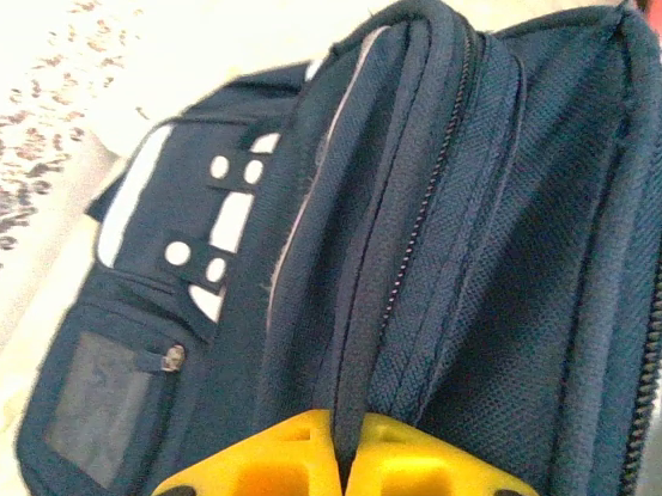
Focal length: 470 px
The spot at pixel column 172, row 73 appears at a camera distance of 0.495 meters.
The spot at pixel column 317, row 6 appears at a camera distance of 0.441 meters.
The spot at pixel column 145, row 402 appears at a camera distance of 0.276 meters.
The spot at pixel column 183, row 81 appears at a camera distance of 0.483 meters.
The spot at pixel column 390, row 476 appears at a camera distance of 0.069 meters.
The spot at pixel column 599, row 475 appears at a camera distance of 0.081 meters.
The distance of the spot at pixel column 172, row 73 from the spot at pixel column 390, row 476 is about 0.507 meters.
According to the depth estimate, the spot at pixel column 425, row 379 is 0.093 meters from the camera.
